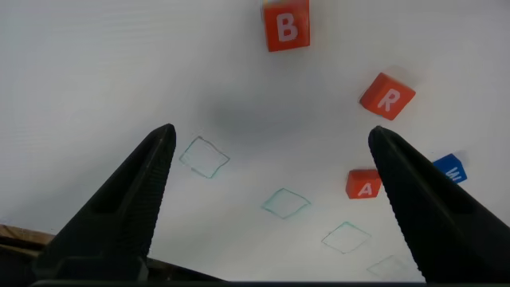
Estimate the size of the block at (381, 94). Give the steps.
True size: about 3.2 cm
Edge pixels: (369, 87), (404, 107)
Size in pixels = sqrt((404 - 369)^2 + (107 - 87)^2) = 40 px
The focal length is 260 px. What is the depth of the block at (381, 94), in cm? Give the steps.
Distance = focal length * true size / size in pixels = 260 * 3.2 / 40 = 20.8 cm
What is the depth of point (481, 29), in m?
0.19
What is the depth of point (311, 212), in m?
0.31
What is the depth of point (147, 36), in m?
0.19
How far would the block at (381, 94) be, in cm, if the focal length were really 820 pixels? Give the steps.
Distance = focal length * true size / size in pixels = 820 * 3.2 / 40 = 65.6 cm
